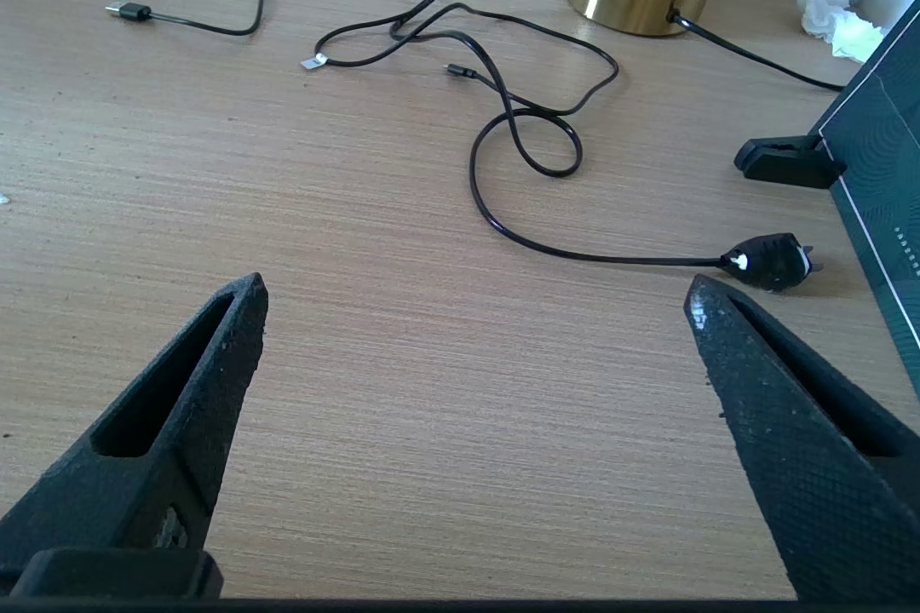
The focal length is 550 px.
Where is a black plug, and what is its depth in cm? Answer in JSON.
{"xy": [767, 260], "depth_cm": 29.2}
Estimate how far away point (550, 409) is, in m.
0.257
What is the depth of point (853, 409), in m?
0.079
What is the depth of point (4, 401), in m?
0.238
